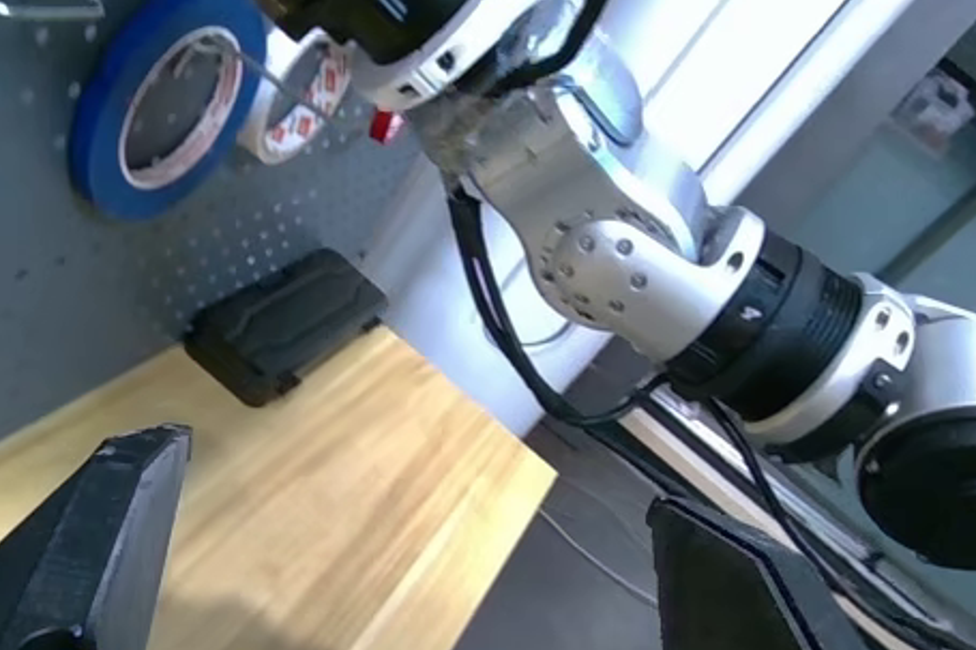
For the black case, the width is 3.1 inches.
